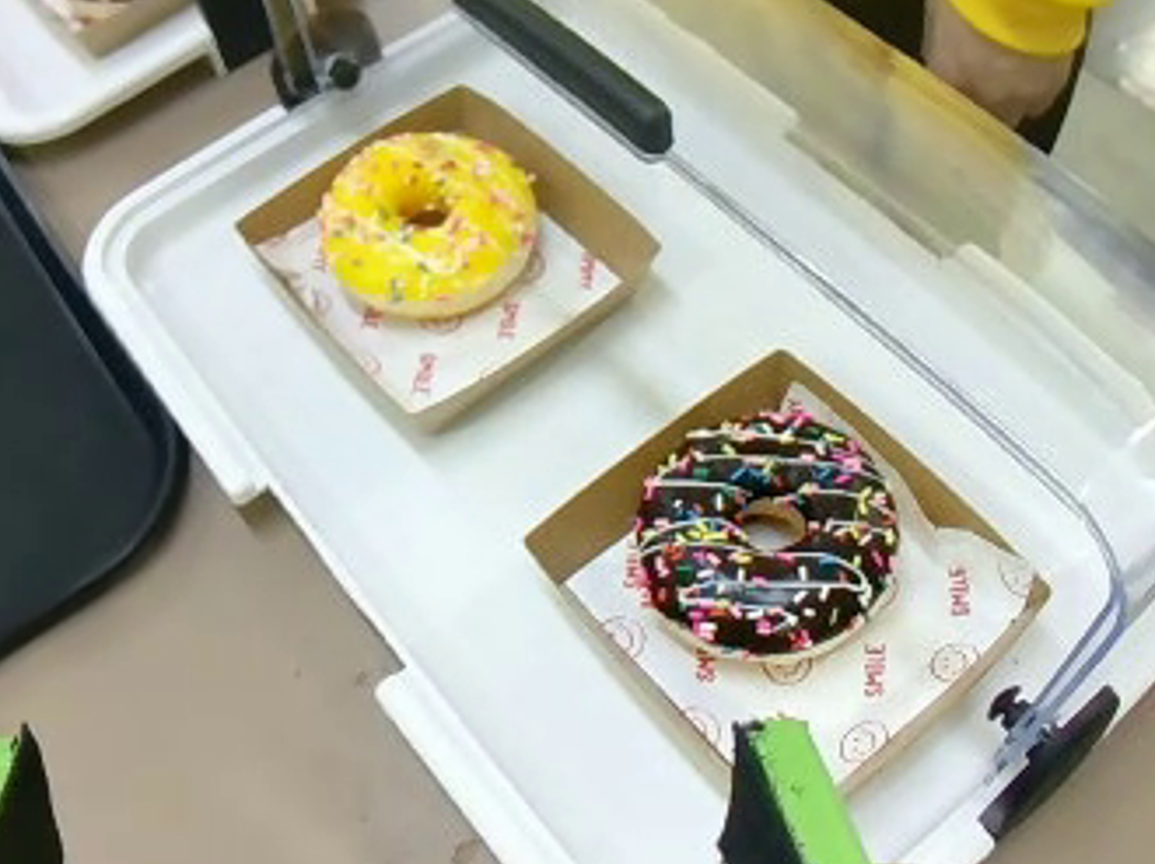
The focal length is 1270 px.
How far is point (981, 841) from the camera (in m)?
0.364
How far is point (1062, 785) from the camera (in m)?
0.394
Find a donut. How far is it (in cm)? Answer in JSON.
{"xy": [792, 477], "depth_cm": 43.1}
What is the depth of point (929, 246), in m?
0.332
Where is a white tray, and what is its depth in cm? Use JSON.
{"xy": [596, 802], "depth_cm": 41.4}
